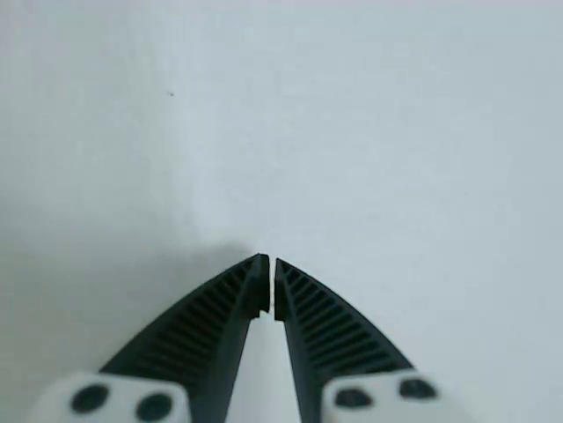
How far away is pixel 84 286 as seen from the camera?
11.8 cm

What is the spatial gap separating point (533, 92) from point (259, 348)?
14.7 centimetres

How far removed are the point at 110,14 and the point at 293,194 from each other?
7.7 cm

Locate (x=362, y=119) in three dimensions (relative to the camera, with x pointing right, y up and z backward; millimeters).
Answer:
(26, 33, -141)

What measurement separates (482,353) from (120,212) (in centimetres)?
15.0

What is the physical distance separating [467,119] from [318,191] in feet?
0.219

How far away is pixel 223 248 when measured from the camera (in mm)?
129

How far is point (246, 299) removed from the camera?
11.1cm

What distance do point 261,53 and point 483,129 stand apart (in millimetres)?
90

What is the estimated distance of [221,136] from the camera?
0.128 metres

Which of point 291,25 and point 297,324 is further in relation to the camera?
point 291,25

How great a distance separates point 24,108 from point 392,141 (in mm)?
117

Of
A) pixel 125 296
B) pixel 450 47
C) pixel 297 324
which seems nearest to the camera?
pixel 297 324

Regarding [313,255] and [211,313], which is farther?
[313,255]

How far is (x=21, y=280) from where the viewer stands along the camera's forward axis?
0.114 metres

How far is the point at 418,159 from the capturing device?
5.80 inches

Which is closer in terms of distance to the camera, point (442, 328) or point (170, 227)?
point (170, 227)

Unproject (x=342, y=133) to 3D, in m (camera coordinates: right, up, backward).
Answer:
(0.018, 0.027, -0.139)

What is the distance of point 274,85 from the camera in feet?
0.433

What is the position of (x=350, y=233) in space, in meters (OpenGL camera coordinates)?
(0.022, -0.008, -0.142)

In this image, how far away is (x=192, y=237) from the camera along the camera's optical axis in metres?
0.126

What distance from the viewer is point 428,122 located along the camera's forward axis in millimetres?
148

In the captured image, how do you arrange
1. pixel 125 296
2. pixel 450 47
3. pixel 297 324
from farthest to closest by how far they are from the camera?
pixel 450 47 → pixel 125 296 → pixel 297 324
